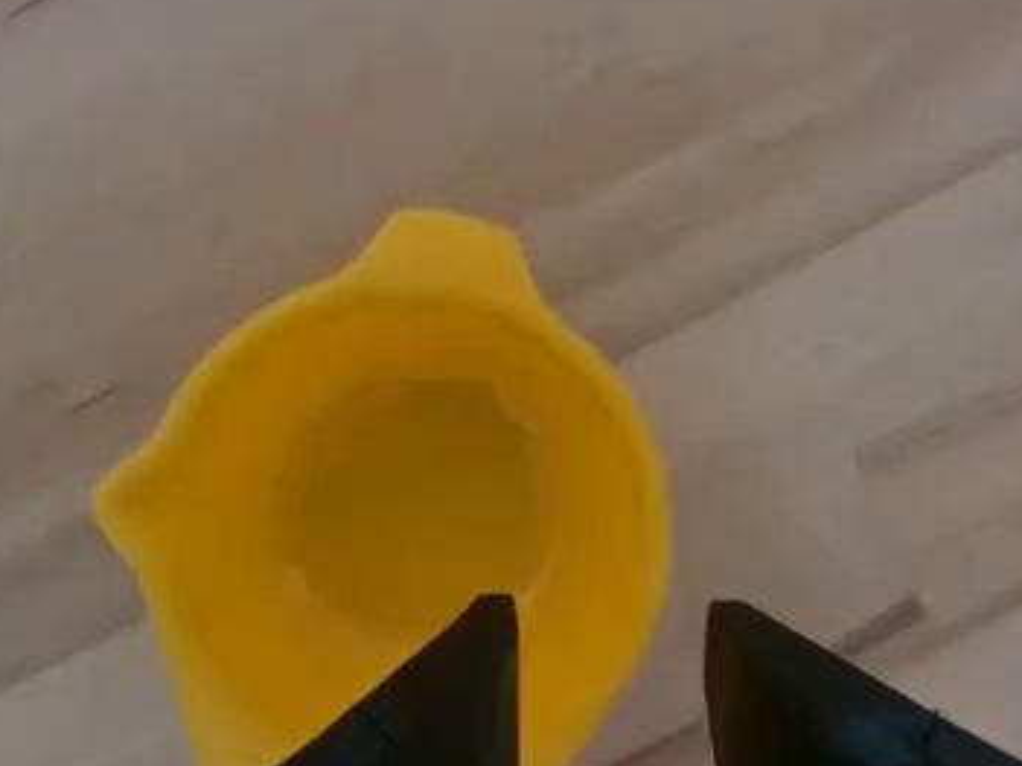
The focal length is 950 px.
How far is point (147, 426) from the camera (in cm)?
14.7
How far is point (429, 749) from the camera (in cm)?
6.9
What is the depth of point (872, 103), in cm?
15.2
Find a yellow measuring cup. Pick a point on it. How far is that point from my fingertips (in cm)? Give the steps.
Where the fingertips would meet: pixel (632, 656), depth ~ 11.0 cm
Yellow measuring cup: pixel (400, 464), depth ~ 14.9 cm
Forward = object depth - fingertip depth = 14.9 - 11.0 = 3.9 cm
Right of the fingertips ~ -3.3 cm
Down from the fingertips ~ -2.3 cm
Total distance = sqrt(forward**2 + right**2 + down**2) = sqrt(3.9**2 + (-3.3)**2 + (-2.3)**2) = 5.6 cm
